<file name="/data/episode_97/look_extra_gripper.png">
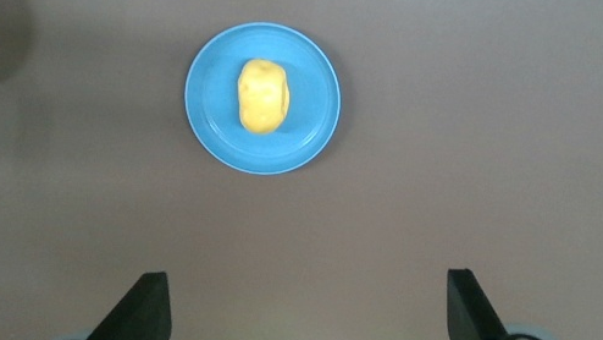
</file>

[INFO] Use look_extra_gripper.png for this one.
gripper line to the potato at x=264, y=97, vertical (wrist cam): up 23 millimeters
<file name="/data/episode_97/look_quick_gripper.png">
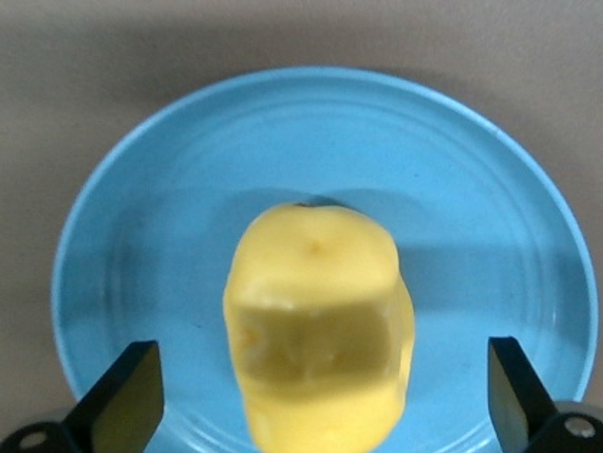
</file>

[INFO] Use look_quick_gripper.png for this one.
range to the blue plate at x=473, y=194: 210 millimeters
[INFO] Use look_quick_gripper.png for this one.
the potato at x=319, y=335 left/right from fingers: left 3 millimeters
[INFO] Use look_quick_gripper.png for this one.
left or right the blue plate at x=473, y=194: right
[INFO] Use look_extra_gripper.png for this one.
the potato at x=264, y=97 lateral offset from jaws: left 77 millimeters
